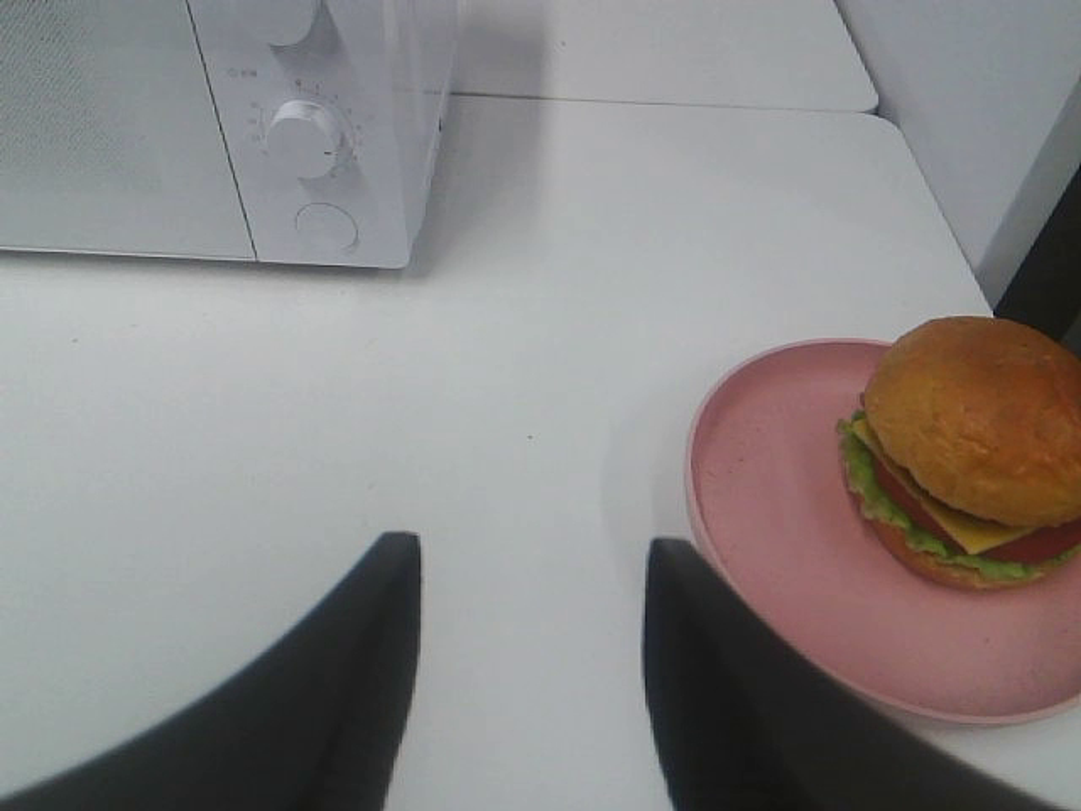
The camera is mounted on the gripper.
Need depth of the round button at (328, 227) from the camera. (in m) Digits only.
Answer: 0.483
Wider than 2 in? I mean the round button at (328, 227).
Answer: No
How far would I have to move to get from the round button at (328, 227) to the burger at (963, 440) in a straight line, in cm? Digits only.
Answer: 34.1
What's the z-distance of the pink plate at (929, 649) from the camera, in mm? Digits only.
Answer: 359
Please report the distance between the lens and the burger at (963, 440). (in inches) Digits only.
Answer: 13.4
